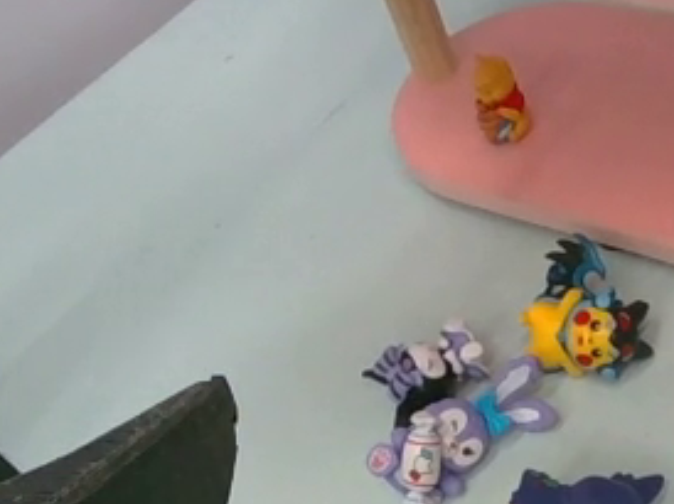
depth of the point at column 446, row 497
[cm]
It's 45.8 centimetres away.
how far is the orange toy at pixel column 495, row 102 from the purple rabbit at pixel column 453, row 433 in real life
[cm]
Looks like 20.4 centimetres.
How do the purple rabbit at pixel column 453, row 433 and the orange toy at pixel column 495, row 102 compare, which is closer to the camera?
That's the purple rabbit.
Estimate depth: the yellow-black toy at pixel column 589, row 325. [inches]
Depth: 17.6 inches.
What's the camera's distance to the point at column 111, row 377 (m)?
Maybe 0.603 metres.
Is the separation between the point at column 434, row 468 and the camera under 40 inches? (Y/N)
Y
